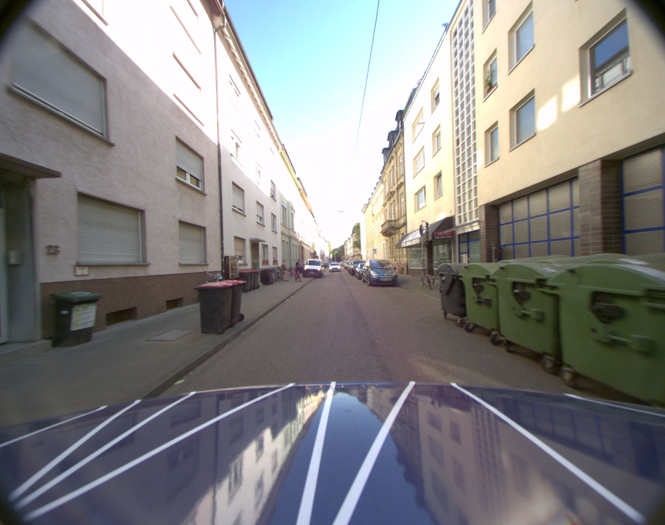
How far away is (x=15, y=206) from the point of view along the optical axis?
370 cm

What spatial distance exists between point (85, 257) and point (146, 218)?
1783mm

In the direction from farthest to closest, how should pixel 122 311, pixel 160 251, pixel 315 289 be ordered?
pixel 315 289
pixel 160 251
pixel 122 311

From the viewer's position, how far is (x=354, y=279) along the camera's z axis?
2107 cm

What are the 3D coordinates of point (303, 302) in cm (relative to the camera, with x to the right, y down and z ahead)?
(-127, 161, 996)

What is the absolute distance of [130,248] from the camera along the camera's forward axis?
597cm

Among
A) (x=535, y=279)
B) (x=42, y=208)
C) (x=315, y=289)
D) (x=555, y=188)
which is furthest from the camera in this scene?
(x=315, y=289)

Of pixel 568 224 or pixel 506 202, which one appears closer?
pixel 568 224

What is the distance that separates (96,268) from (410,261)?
1919 cm

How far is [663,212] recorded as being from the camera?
494 cm

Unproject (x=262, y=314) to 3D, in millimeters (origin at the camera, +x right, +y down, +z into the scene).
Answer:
(-2276, 1578, 7438)

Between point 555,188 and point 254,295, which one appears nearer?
point 555,188

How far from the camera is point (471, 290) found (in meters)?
4.48

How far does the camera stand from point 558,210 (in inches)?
285

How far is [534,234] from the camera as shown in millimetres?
8202

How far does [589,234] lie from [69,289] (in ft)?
38.1

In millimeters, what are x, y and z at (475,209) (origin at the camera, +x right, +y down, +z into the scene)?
(6545, -2578, 10774)

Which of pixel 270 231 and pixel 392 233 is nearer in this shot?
pixel 270 231

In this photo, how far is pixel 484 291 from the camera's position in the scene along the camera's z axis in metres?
4.19

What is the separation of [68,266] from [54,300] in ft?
2.11

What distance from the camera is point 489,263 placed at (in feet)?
32.5

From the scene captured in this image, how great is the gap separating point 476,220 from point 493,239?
1363 mm

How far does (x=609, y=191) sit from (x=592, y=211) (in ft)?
1.63
